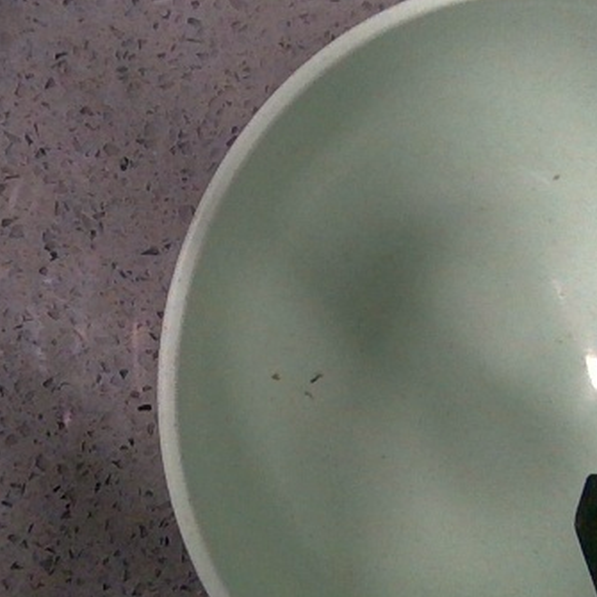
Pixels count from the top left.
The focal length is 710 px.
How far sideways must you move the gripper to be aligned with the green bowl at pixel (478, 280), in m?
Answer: right by 0.05 metres
